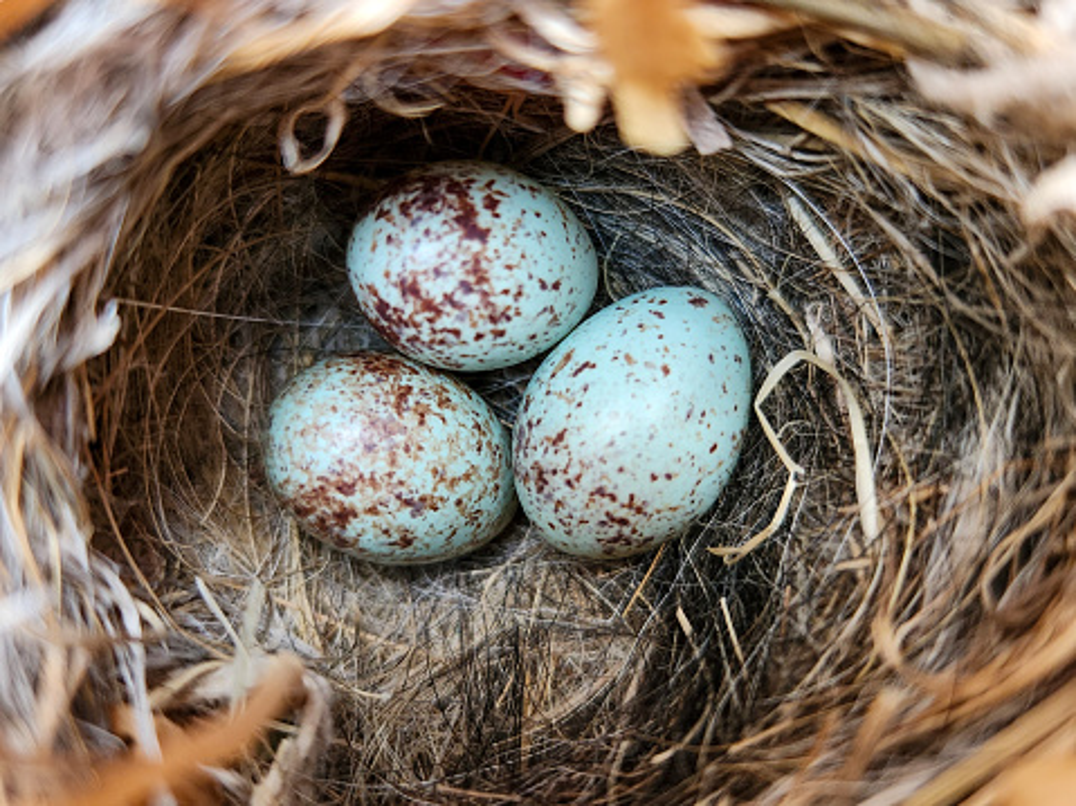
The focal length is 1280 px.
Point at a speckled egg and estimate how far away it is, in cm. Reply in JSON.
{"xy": [634, 423], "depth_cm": 8.3}
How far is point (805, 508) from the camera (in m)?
0.087
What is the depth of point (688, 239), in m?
0.092
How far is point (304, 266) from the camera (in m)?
0.095
